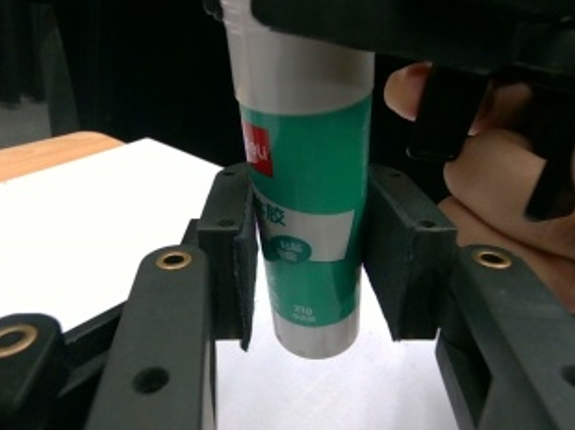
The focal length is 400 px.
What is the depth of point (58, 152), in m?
0.470
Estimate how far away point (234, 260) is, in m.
0.078
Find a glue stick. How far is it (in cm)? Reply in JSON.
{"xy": [303, 78], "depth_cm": 7.1}
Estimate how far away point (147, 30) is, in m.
1.111
